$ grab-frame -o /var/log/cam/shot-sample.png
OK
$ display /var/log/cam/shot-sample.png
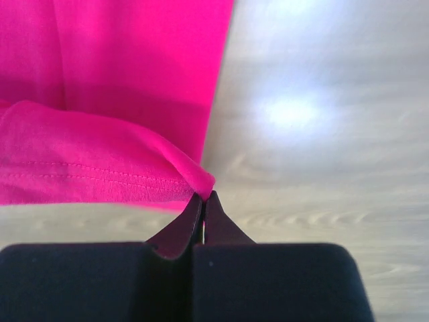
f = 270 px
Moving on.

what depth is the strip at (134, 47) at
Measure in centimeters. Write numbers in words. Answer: eighteen centimetres
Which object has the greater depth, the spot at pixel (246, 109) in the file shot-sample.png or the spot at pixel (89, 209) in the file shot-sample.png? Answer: the spot at pixel (89, 209) in the file shot-sample.png
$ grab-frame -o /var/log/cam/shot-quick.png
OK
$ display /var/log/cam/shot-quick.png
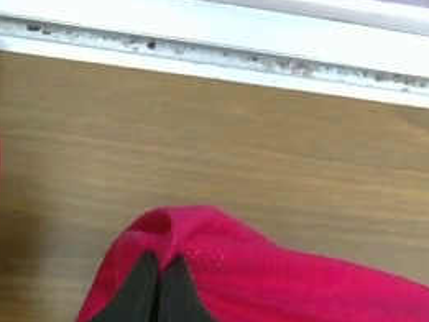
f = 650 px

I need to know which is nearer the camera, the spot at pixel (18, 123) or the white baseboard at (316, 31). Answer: the spot at pixel (18, 123)
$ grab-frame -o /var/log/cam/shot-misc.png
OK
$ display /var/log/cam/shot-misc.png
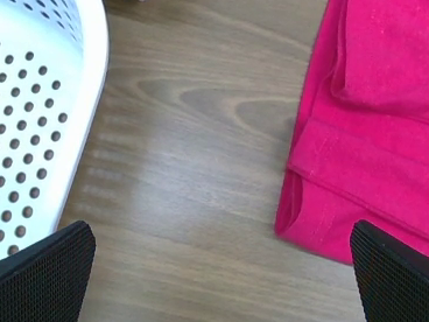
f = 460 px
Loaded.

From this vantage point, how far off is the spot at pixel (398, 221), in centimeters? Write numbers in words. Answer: twenty-eight centimetres
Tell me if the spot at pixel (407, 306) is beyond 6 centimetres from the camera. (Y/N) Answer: Y
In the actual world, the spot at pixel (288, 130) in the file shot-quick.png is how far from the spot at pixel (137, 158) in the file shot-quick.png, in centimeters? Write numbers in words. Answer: six centimetres
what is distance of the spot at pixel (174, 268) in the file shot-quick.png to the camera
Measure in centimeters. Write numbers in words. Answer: thirteen centimetres
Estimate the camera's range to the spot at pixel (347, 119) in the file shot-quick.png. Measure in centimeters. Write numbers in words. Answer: twenty-seven centimetres
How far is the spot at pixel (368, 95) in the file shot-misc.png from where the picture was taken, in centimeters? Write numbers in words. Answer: twenty-eight centimetres
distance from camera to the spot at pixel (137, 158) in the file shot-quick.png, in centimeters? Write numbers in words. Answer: twenty-six centimetres
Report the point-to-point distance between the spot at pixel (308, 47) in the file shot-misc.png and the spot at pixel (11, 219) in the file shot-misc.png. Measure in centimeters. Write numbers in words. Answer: twenty-one centimetres
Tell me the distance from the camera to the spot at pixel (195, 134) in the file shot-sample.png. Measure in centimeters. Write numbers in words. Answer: twenty-one centimetres
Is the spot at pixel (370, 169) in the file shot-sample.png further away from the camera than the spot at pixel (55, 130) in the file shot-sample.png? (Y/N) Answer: Y
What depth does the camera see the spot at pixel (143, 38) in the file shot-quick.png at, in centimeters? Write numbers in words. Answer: twenty-nine centimetres
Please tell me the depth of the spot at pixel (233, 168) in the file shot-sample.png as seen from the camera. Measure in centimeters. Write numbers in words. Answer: twenty-four centimetres
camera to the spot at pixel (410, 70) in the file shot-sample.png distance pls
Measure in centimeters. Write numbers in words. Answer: nineteen centimetres
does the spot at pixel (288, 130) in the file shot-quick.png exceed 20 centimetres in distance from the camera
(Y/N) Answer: Y
